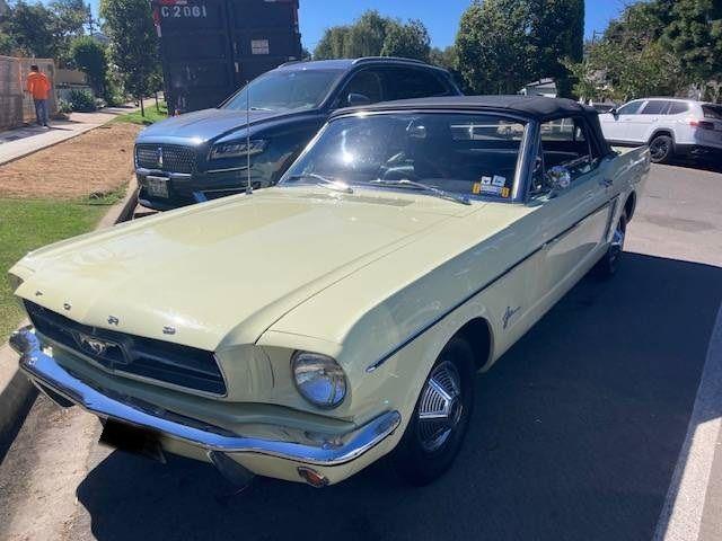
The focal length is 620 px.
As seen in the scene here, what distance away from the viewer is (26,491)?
2916 mm

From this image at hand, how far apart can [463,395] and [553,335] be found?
5.87ft

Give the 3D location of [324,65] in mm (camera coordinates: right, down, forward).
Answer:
(-456, -2547, 7770)

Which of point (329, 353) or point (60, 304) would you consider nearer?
point (329, 353)

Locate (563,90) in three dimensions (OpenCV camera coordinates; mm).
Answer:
(10146, -9015, 31297)

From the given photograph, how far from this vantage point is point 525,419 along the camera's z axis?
11.3 ft

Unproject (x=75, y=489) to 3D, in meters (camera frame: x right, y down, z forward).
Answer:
(-1.34, 1.03, 2.92)

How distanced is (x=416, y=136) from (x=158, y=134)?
3.99 metres

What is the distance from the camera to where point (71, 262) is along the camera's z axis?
9.22 ft

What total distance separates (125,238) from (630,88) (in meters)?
19.8

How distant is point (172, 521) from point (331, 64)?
6.24 m

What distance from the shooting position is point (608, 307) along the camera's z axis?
507 centimetres

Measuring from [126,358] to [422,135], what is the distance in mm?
2280

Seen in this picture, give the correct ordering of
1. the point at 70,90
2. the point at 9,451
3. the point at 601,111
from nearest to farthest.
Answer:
the point at 9,451 < the point at 601,111 < the point at 70,90

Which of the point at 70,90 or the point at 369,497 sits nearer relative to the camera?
the point at 369,497

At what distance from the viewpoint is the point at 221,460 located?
7.29 feet

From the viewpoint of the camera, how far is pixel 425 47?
53375 millimetres

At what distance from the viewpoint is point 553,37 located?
30.6m

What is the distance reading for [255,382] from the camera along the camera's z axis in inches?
88.3

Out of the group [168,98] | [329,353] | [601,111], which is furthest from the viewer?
[601,111]

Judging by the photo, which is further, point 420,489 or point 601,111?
point 601,111

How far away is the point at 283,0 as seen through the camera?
31.6ft

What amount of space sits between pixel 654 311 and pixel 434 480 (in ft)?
9.74
